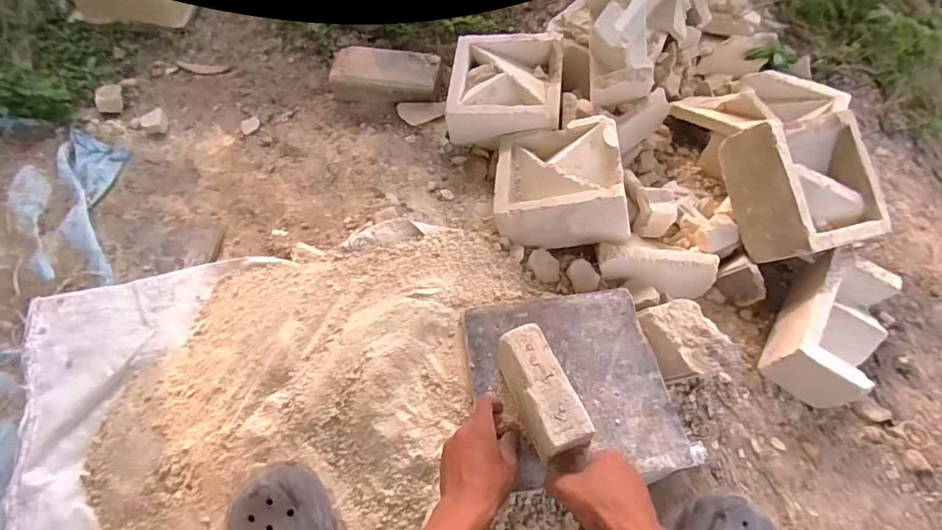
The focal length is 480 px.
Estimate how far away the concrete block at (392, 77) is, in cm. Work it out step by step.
Opposite edges: (329, 72), (442, 79)
Physical size ≈ 22.7 cm
Apparent size = sqrt((442 - 329)^2 + (79 - 72)^2) = 113 px
Distance from the camera = focal length * physical size / apparent size = 480 * 22.7 / 113 = 96.4 cm
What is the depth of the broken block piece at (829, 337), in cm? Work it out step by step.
Opposite edges: (866, 259), (804, 402)
Physical size ≈ 22.8 cm
Apparent size = sqrt((866 - 804)^2 + (402 - 259)^2) = 156 px
Distance from the camera = focal length * physical size / apparent size = 480 * 22.8 / 156 = 70.2 cm
